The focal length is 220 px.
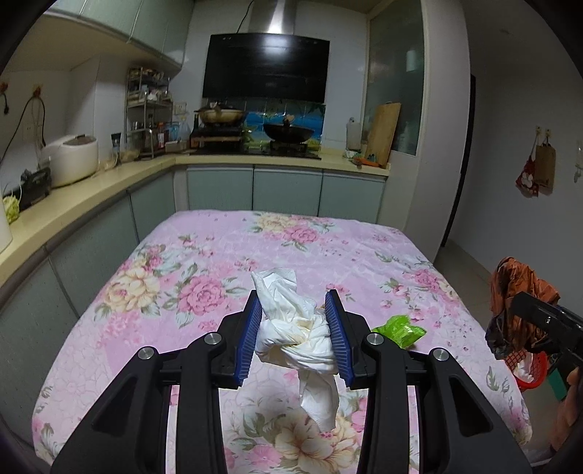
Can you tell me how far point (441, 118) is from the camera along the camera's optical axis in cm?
77.0

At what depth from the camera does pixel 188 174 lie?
1.07 meters

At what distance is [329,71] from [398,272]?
1605 millimetres

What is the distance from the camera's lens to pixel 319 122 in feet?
4.92

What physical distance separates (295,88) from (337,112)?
381mm

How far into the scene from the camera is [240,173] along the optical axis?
1.10m

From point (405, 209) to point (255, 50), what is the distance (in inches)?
54.99

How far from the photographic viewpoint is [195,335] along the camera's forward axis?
0.25 m

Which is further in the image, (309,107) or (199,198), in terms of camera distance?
(309,107)

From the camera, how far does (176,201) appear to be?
112.6 centimetres

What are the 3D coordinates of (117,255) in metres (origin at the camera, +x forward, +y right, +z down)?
(0.588, -0.584, 0.045)

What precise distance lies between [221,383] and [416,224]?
1184 millimetres

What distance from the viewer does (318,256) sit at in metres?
0.44

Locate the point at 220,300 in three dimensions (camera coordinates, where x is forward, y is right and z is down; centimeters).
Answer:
(30.8, -10.3, 8.6)

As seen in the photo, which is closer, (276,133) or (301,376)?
(301,376)

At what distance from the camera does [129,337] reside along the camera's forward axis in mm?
217

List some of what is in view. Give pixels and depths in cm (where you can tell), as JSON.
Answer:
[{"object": "green wrapper", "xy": [399, 330], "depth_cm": 24.7}, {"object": "crumpled white tissue", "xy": [292, 328], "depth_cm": 10.4}, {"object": "rice cooker", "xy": [71, 159]}, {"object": "floral table", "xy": [204, 255], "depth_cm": 39.8}]

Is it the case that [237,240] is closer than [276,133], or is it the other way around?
[237,240]
